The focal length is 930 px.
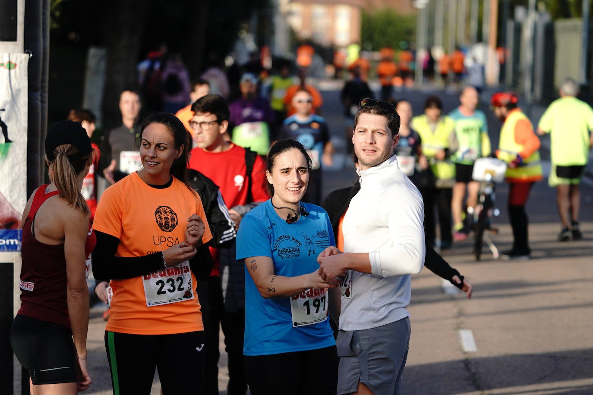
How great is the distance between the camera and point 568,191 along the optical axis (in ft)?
41.3

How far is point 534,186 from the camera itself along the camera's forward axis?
1822 centimetres

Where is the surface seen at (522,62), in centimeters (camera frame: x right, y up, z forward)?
(1080, 643, 4416)

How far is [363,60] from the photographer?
3409 cm

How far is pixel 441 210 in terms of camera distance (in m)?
11.7

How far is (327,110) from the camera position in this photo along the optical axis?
3538 centimetres

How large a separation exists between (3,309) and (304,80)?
14831mm

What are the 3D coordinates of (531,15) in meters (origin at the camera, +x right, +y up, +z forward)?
(8.09, 6.27, 31.89)

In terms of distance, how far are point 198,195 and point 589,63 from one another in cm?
2959

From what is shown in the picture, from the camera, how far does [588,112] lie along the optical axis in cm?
1239

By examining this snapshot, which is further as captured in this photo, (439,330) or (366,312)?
(439,330)

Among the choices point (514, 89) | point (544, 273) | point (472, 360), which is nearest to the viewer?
point (472, 360)

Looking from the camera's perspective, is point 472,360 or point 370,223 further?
point 472,360

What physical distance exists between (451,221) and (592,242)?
2.14 meters

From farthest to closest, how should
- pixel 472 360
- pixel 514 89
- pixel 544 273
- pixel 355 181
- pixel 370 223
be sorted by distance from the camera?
pixel 514 89 > pixel 544 273 > pixel 472 360 > pixel 355 181 > pixel 370 223

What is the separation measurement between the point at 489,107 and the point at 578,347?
29947 millimetres

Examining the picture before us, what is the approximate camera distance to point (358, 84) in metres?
21.6

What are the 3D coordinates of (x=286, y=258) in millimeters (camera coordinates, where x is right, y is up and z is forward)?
(-44, -275, 4195)

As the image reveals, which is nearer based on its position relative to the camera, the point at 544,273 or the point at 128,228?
the point at 128,228

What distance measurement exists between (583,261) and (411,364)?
494 centimetres

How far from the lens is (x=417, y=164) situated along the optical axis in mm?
11094

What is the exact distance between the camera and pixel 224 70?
34562 mm

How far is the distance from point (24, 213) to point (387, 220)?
5.52 ft
